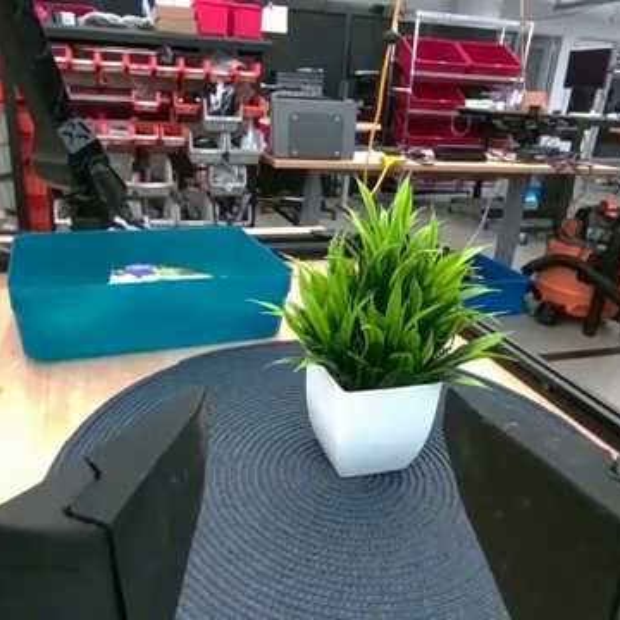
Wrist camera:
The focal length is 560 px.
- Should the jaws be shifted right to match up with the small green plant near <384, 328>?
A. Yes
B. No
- A
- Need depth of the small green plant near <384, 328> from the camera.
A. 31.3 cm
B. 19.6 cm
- A
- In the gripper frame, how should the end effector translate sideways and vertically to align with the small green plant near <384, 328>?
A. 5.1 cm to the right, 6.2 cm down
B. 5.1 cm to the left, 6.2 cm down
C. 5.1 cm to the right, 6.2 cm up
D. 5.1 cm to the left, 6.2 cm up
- A
